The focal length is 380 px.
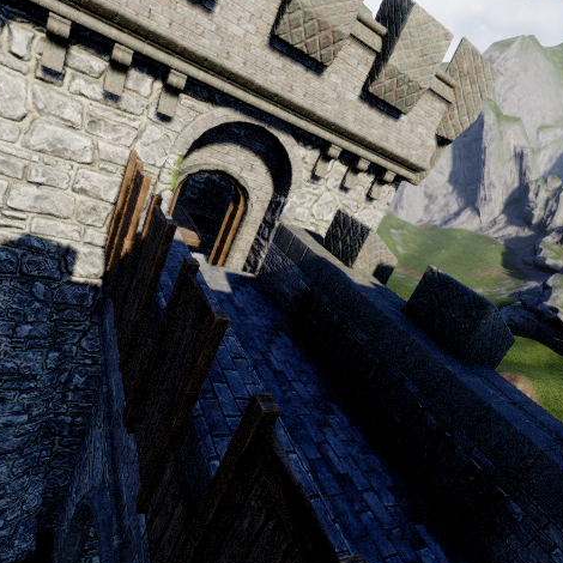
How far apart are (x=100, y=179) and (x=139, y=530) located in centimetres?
636

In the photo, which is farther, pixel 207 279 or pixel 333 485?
pixel 207 279

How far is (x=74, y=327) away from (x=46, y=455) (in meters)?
4.23

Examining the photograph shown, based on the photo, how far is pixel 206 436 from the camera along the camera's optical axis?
3.46 meters

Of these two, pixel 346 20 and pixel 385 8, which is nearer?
pixel 346 20

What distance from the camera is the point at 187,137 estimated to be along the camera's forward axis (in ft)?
26.3

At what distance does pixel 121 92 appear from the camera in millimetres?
7030

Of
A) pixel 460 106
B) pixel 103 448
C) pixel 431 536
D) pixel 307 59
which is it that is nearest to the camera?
pixel 431 536

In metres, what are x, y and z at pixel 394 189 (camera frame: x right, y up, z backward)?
(3.31, 2.70, -11.28)

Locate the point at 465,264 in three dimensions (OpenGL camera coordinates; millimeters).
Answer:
(34792, 3385, -73441)

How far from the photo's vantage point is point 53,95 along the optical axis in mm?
6769

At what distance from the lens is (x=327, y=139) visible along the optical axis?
9.05 m

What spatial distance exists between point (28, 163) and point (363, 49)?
7.26m

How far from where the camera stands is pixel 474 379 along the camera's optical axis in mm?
5527

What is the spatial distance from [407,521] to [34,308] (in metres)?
8.22

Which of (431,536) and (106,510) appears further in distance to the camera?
(106,510)

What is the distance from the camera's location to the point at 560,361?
1519 inches

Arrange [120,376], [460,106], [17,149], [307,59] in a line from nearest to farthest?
[120,376] < [17,149] < [307,59] < [460,106]

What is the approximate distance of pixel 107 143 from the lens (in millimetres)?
7505

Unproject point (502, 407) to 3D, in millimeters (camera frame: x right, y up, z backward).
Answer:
(2825, -1612, -5014)

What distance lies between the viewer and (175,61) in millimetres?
6967

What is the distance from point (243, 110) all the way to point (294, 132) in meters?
1.39

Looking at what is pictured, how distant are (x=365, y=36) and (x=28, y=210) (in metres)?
7.86
